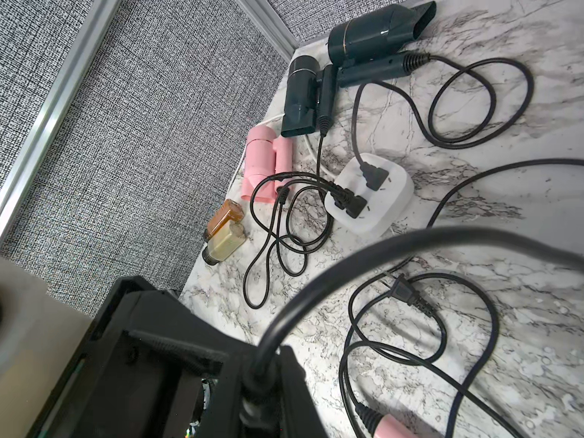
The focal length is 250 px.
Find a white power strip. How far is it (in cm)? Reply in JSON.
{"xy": [370, 196], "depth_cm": 33.8}
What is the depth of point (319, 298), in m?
0.073
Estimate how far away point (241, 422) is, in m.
0.073
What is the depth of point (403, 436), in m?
0.230
